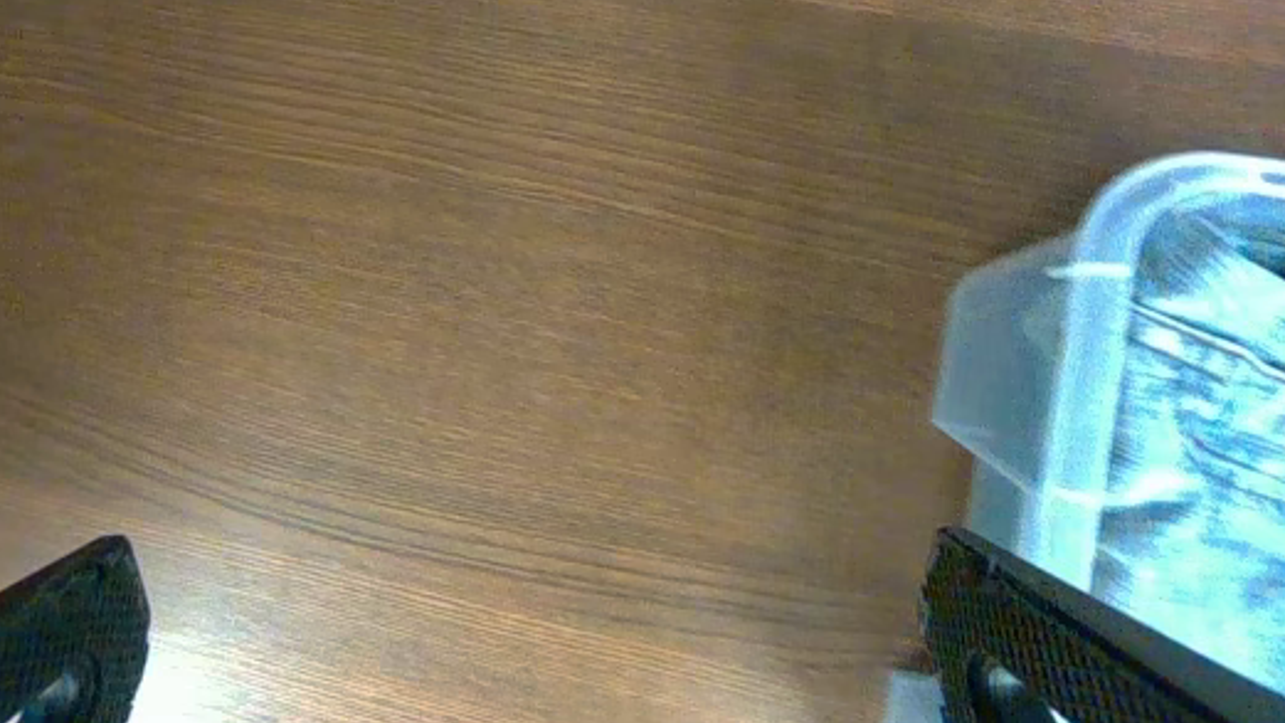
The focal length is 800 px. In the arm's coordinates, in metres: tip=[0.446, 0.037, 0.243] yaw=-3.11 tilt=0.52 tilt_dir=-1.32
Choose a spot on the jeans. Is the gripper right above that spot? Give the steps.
Jeans: at (1214, 516)
Spot straight below the gripper: (606, 404)
Gap right in the picture ≈ 0.169 m
Gap up in the picture ≈ -0.018 m
Picture right, in the arm's axes = (cos(yaw), sin(yaw)) = (cos(-3.11), sin(-3.11)) = (-1.000, -0.032)
Picture up, in the arm's axes = (-sin(yaw), cos(yaw)) = (0.032, -1.000)
Move = gap right × picture right + gap up × picture up = 0.169 × (-1.000, -0.032) + (-0.018) × (0.032, -1.000) = (-0.170, 0.013) m
New position = tip + move = (0.446, 0.037) + (-0.170, 0.013) = (0.276, 0.050) m
Distance to move = √((-0.170)² + 0.013²) = 0.170 m
Lined up (within 0.02 m)? 0.170 ≥ 0.02, so no
